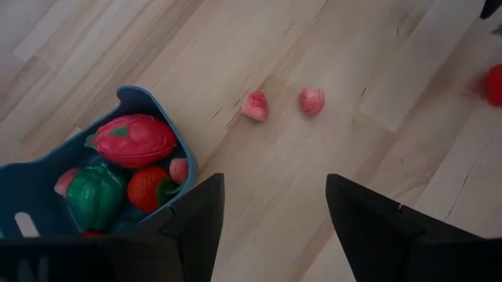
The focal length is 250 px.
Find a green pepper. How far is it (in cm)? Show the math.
Pixel: (95, 197)
Endpoints: (76, 225), (110, 170)
Span in the image = sqrt((110 - 76)**2 + (225 - 170)**2) = 65 px
Real span ~ 5.4 cm
Depth = focal length * real span / span in the image = 250 * 5.4 / 65 = 20.8 cm
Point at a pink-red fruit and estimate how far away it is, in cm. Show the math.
Pixel: (134, 139)
Endpoints: (123, 116), (145, 165)
Span in the image = sqrt((145 - 123)**2 + (165 - 116)**2) = 54 px
Real span ~ 4.6 cm
Depth = focal length * real span / span in the image = 250 * 4.6 / 54 = 21.3 cm
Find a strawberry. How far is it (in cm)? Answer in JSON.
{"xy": [147, 190], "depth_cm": 21.7}
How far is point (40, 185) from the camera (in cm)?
23.2
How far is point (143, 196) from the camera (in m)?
0.216
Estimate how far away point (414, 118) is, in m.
0.248
